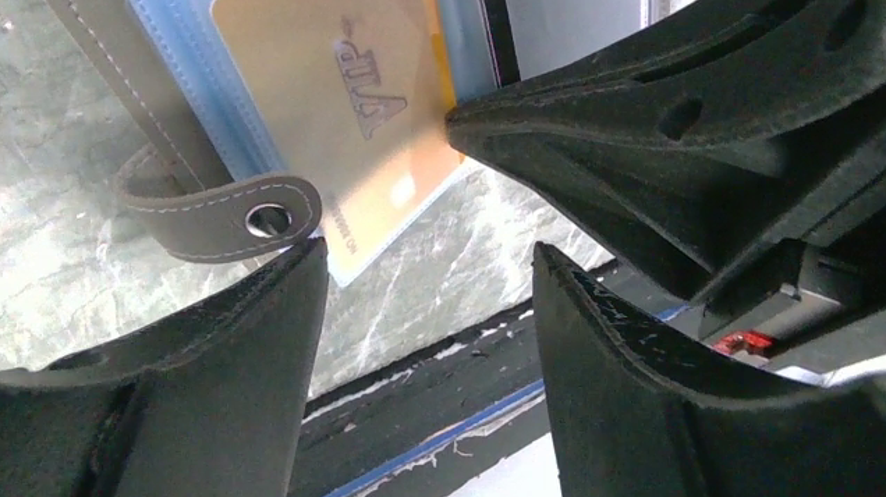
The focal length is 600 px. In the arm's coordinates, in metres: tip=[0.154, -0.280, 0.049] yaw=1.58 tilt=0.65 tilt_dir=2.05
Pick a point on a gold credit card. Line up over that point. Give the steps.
Gold credit card: pixel (329, 25)
Where the gripper would land: (381, 203)
Offset right in the picture ≈ -0.010 m
Offset up in the picture ≈ 0.052 m
Picture right, in the arm's axes = (cos(yaw), sin(yaw)) = (cos(1.58), sin(1.58)) = (-0.009, 1.000)
Picture up, in the arm's axes = (-sin(yaw), cos(yaw)) = (-1.000, -0.009)
Move = offset right × picture right + offset up × picture up = -0.010 × (-0.009, 1.000) + 0.052 × (-1.000, -0.009) = (-0.052, -0.010) m
Goal = tip + move = (0.154, -0.280) + (-0.052, -0.010) = (0.102, -0.290) m
Length of the move = √((-0.052)² + (-0.010)²) = 0.053 m
Lined up to begin with (within 0.02 m)? 0.053 ≥ 0.02, so no
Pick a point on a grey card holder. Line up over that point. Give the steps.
Grey card holder: pixel (218, 220)
Where the gripper would land: (381, 203)
Offset right in the picture ≈ -0.044 m
Offset up in the picture ≈ 0.019 m (as if seen from straight overhead; perspective puts the point's pixel below the landing spot)
Picture right, in the arm's axes = (cos(yaw), sin(yaw)) = (cos(1.58), sin(1.58)) = (-0.009, 1.000)
Picture up, in the arm's axes = (-sin(yaw), cos(yaw)) = (-1.000, -0.009)
Move = offset right × picture right + offset up × picture up = -0.044 × (-0.009, 1.000) + 0.019 × (-1.000, -0.009) = (-0.019, -0.044) m
Goal = tip + move = (0.154, -0.280) + (-0.019, -0.044) = (0.135, -0.324) m
Length of the move = √((-0.019)² + (-0.044)²) = 0.048 m
Lined up to begin with (within 0.02 m)? 0.048 ≥ 0.02, so no
